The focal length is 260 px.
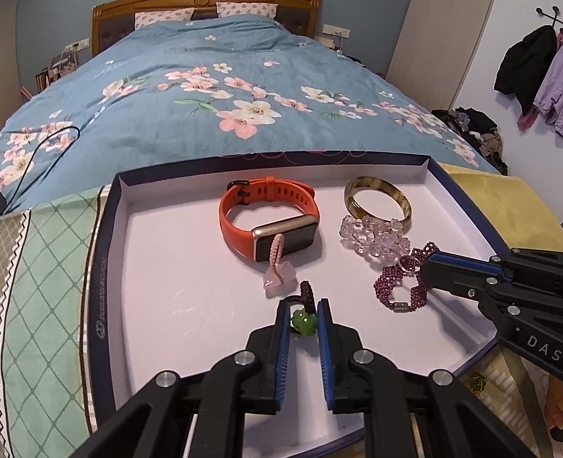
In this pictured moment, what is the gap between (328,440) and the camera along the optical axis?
3.70 inches

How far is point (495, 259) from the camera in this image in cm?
12.1

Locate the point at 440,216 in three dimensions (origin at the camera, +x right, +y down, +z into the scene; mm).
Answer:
(157, -14, 223)

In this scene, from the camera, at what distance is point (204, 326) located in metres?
0.129

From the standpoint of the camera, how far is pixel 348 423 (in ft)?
0.330

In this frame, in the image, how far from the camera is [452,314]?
0.491ft

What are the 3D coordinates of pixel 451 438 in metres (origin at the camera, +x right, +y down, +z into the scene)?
(0.039, 0.050, 0.036)

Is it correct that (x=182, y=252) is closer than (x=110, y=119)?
Yes

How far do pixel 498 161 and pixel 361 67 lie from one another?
1.025 meters

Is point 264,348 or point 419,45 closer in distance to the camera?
point 264,348

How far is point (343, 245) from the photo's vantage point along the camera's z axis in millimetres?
179

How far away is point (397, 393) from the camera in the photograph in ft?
0.185

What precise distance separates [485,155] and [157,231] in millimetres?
1642

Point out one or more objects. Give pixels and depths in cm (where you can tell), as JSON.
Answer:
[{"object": "green charm", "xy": [303, 321], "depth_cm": 12.3}, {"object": "silver ring", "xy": [408, 263]}, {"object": "white tray", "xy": [166, 265], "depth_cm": 15.0}, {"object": "bed", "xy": [199, 109], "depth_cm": 39.8}]

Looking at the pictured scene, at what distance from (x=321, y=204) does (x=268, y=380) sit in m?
0.154

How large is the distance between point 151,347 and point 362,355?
10.7 cm

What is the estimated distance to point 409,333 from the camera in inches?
5.44

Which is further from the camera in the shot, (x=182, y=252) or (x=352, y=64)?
(x=352, y=64)
